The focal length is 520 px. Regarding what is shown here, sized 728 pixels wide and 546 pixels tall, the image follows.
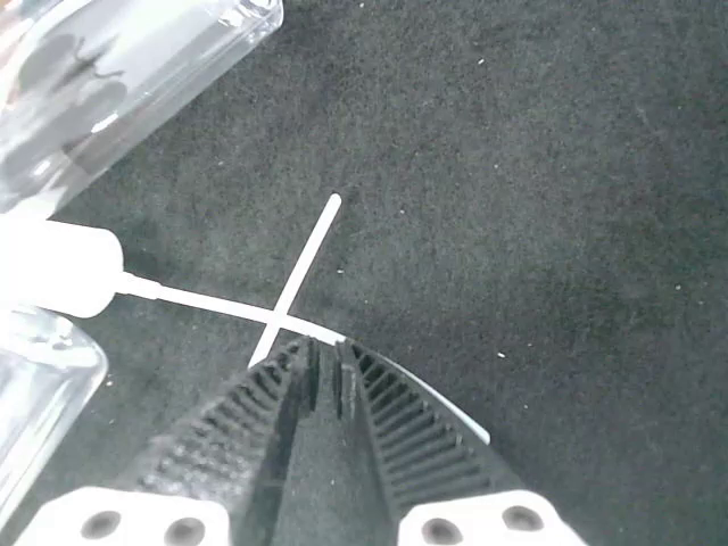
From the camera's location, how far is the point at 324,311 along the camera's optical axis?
0.14 meters

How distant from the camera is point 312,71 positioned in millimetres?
156

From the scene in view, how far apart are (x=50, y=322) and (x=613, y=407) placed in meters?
0.16

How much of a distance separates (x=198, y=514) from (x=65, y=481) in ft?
0.33

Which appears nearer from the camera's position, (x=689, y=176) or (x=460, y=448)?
(x=460, y=448)

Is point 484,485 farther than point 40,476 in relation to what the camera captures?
No

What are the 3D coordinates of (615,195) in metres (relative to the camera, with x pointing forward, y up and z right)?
(0.144, 0.020, 0.072)

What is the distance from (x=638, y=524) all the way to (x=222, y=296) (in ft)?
0.42

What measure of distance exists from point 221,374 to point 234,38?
10.0 cm

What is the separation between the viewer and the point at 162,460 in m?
0.09

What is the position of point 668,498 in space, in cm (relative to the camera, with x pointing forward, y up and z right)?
(13.7, -6.2, 8.3)

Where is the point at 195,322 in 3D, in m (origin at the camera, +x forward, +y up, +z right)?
(0.148, -0.016, -0.046)

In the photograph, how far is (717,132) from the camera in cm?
14.1

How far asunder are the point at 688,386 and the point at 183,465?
0.423 feet

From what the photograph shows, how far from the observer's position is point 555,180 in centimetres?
14.6

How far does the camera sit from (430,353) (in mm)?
142

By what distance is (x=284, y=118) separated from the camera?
15.4 centimetres

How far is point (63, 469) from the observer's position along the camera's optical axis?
15.0cm

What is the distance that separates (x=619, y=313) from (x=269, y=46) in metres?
0.13

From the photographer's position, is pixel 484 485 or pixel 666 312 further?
pixel 666 312

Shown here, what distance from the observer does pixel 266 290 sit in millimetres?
146
